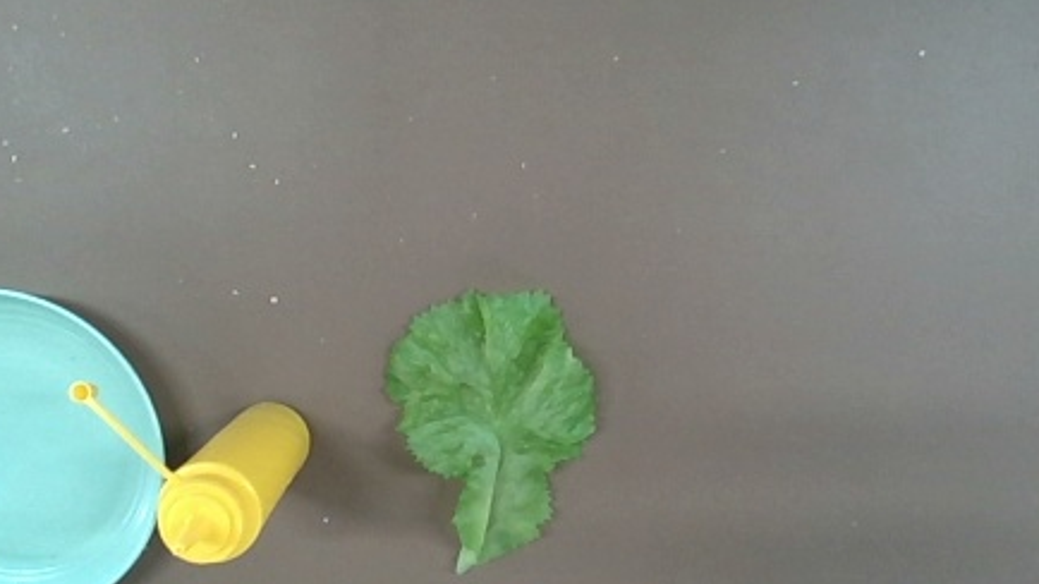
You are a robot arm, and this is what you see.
<question>Should a centred tool travel towards or away from the right side of the frame to grab the bottle near 219,499?</question>
<answer>Away from.</answer>
<question>In a Cartesian frame with y pointing up over the image, would subtracting the y of the leaf from the y of the bottle near 219,499 give a negative or positive number?</question>
<answer>Negative.</answer>
<question>If this photo were cut into a left photo and a right photo, which one, left or right, would the bottle near 219,499 mostly fit into?</question>
<answer>Left.</answer>
